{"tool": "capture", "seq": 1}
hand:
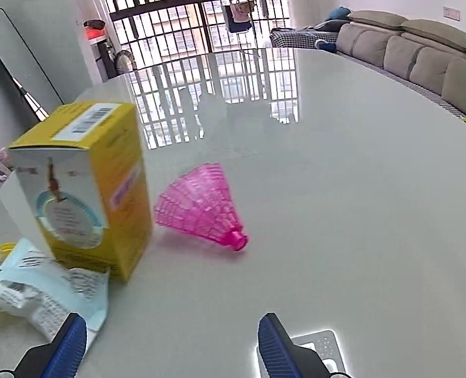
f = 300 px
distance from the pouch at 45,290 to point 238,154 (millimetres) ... 255
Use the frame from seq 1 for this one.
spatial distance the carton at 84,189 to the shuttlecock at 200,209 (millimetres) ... 92
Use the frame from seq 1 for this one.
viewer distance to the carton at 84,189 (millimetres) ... 156
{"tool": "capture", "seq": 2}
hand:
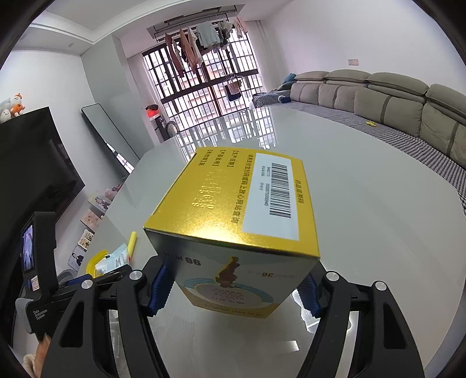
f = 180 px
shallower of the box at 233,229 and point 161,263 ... box at 233,229
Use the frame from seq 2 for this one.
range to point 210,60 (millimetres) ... 3033
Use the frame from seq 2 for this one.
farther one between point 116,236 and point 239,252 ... point 116,236
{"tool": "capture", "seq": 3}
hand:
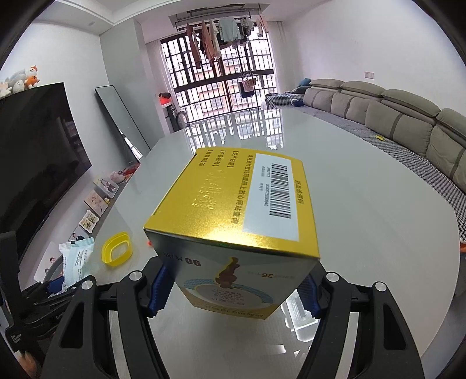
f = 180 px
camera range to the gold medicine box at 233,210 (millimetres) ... 70
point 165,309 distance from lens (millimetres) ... 189
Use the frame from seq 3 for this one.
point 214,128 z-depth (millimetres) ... 846
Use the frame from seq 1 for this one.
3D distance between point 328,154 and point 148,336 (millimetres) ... 272
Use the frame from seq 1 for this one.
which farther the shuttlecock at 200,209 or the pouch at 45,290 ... shuttlecock
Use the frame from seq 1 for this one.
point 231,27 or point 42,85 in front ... point 42,85
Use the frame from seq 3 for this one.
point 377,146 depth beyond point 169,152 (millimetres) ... 360
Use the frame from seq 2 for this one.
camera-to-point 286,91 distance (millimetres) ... 2536
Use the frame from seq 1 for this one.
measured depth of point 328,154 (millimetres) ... 340
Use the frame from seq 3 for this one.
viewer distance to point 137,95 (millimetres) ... 1733
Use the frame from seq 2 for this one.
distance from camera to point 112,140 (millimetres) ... 1645
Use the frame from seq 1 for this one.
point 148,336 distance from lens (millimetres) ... 170
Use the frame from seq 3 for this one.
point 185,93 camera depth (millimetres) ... 3338
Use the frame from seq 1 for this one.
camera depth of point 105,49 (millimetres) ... 2766
